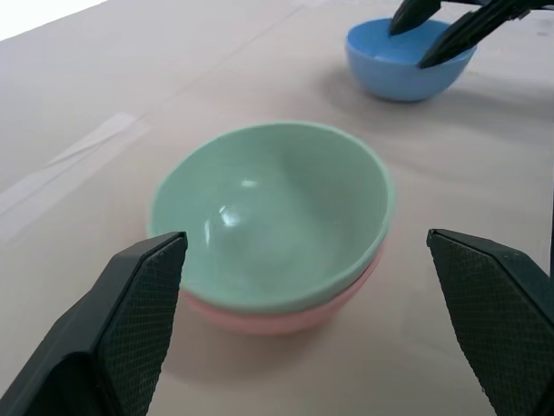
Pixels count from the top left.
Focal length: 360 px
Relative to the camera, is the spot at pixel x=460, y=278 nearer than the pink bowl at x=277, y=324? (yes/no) Yes
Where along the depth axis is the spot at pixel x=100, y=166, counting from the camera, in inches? 13 in
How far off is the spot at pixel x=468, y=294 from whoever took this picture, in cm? 8 cm
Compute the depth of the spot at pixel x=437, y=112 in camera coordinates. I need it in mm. 354 mm
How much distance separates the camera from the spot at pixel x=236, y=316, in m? 0.17 m
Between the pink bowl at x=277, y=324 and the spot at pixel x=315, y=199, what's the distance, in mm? 101 mm
